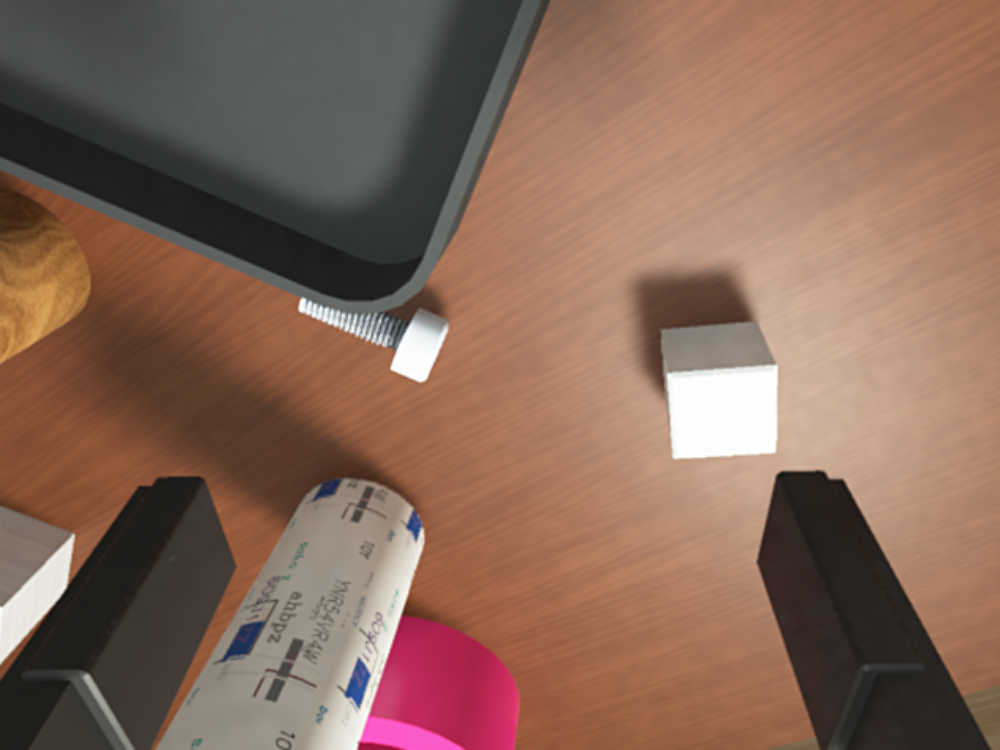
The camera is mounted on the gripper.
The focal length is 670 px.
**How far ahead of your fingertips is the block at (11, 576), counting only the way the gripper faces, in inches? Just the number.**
3.8

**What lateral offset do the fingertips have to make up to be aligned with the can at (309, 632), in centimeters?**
left by 6.2

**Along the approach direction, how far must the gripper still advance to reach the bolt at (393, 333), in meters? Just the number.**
0.102

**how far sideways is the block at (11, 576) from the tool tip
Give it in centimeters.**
left by 20.8

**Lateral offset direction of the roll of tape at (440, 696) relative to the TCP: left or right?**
left

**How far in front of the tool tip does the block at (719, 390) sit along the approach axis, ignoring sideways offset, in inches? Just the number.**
3.0

